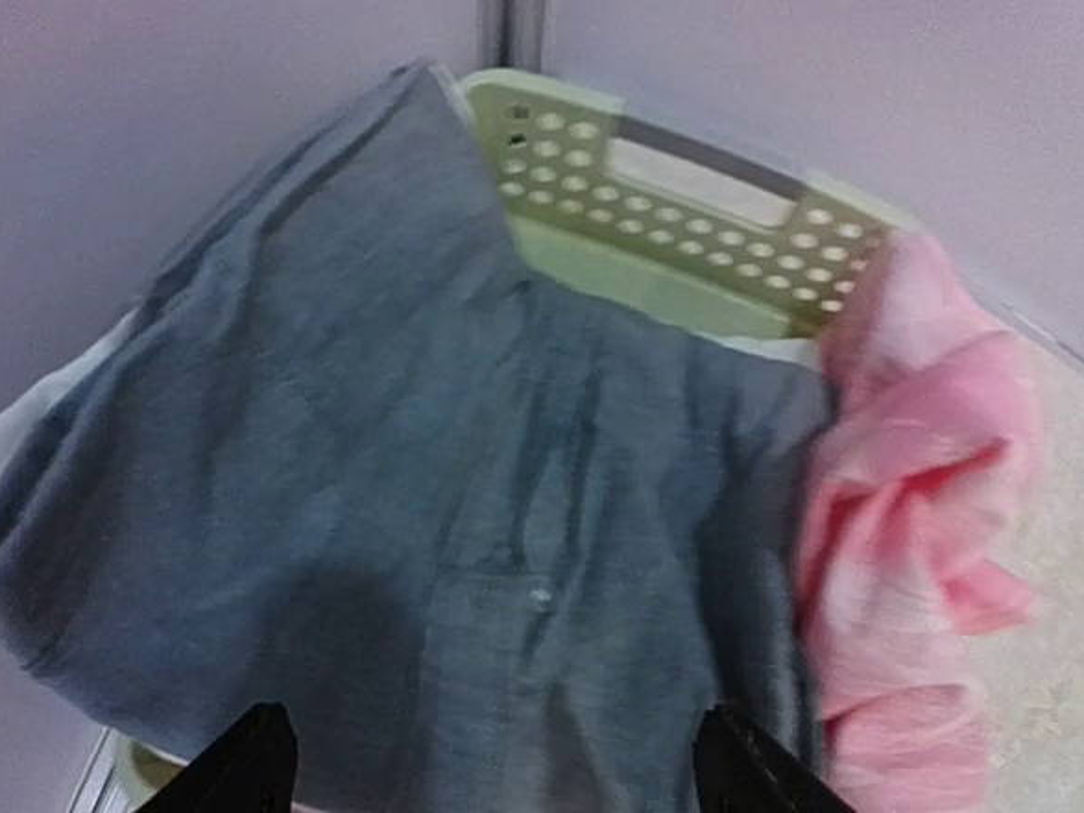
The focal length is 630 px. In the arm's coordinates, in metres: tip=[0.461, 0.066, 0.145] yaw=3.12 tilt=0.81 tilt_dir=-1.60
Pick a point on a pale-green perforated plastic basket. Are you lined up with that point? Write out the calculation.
Pale-green perforated plastic basket: at (700, 266)
Going straight down, the gripper lands at: (492, 715)
Error right in the picture ≈ 0.097 m
Error up in the picture ≈ 0.185 m
Picture right, in the arm's axes = (cos(yaw), sin(yaw)) = (cos(3.12), sin(3.12)) = (-1.000, 0.022)
Picture up, in the arm's axes = (-sin(yaw), cos(yaw)) = (-0.022, -1.000)
Move = error right × picture right + error up × picture up = 0.097 × (-1.000, 0.022) + 0.185 × (-0.022, -1.000) = (-0.101, -0.183) m
Goal = tip + move = (0.461, 0.066) + (-0.101, -0.183) = (0.360, -0.117) m
Length of the move = √((-0.101)² + (-0.183)²) = 0.209 m
Lined up (within 0.02 m)? 0.209 ≥ 0.02, so no
